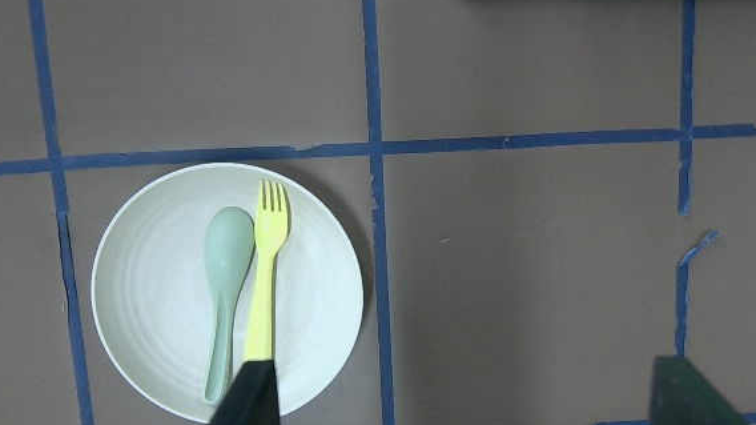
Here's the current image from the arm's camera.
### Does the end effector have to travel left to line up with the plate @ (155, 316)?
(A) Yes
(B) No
A

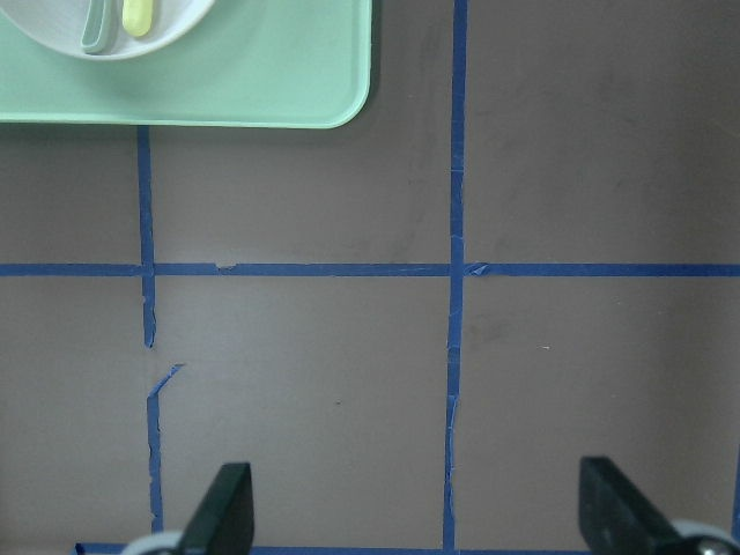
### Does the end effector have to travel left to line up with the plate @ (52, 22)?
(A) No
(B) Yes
B

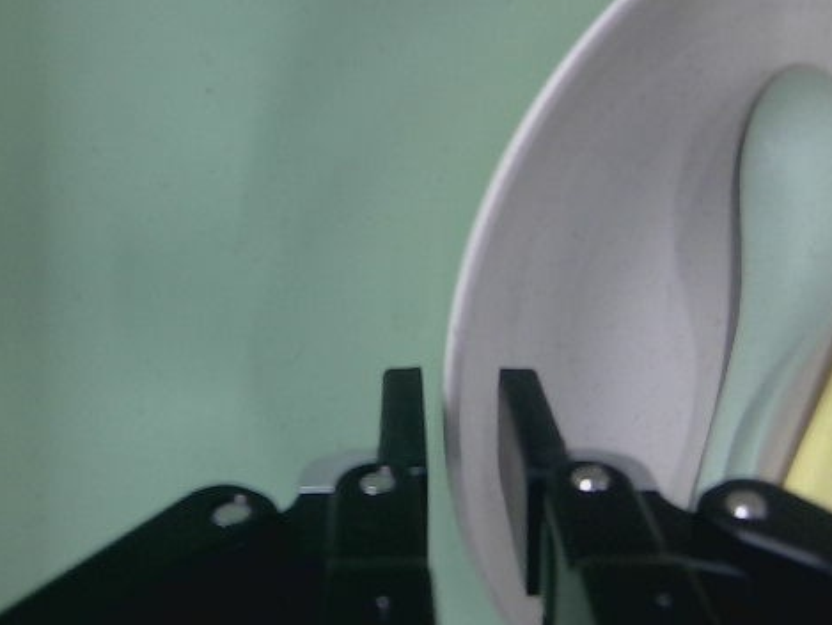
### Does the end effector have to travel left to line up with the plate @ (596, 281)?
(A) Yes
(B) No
B

